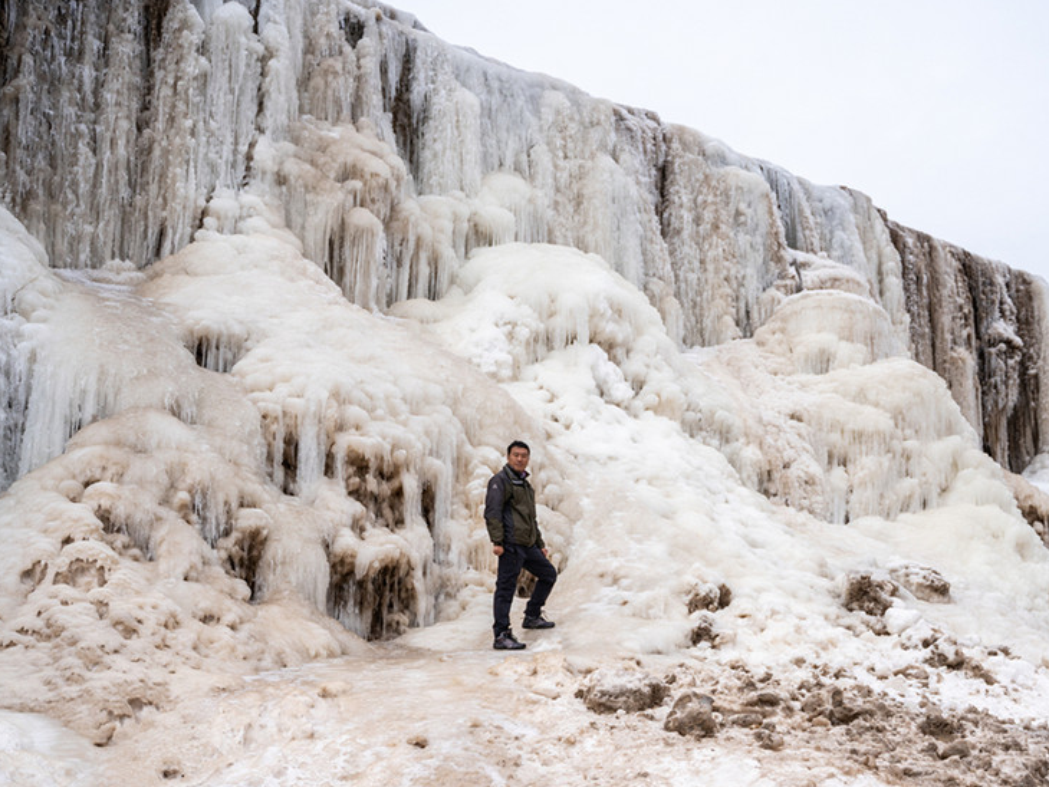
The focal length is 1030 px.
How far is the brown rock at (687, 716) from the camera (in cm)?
521.1
